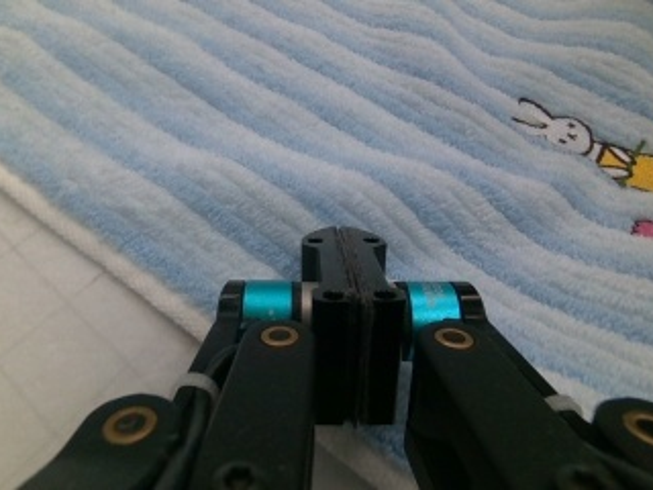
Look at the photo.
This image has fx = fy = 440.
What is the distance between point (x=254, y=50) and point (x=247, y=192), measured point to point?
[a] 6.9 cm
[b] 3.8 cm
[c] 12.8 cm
a
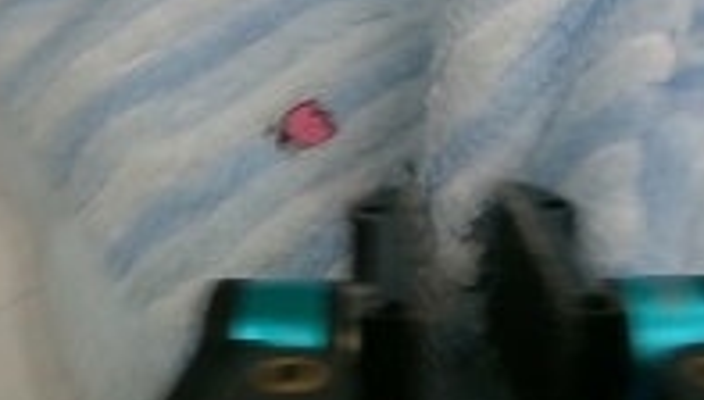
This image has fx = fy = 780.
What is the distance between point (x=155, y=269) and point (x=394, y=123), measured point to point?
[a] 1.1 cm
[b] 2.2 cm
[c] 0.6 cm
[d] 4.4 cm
d
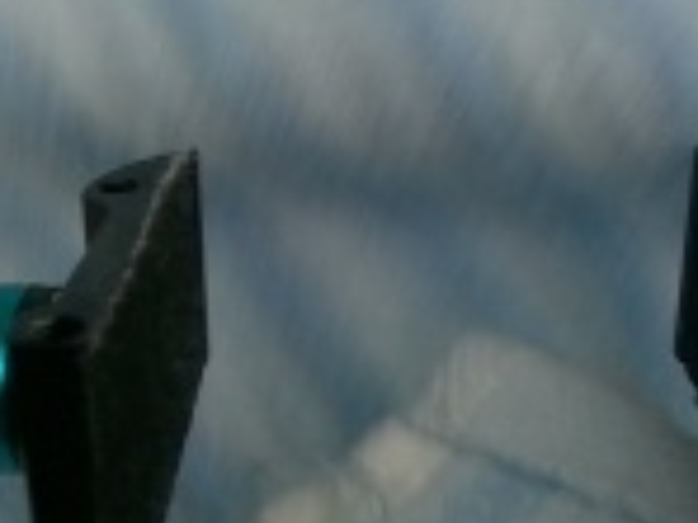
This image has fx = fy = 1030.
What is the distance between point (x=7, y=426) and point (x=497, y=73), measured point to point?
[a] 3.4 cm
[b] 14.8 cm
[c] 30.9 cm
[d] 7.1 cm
d
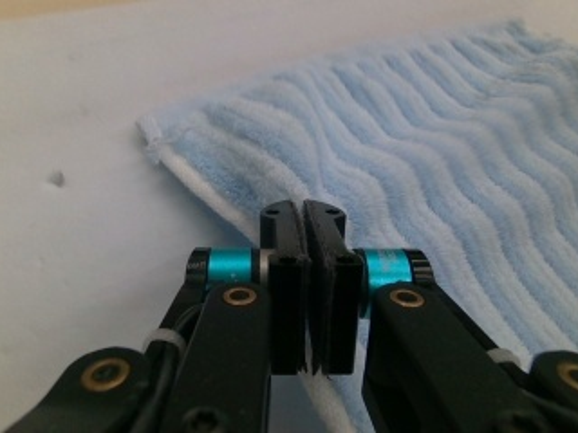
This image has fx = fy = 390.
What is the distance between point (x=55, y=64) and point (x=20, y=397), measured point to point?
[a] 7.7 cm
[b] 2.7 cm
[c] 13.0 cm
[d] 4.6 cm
c
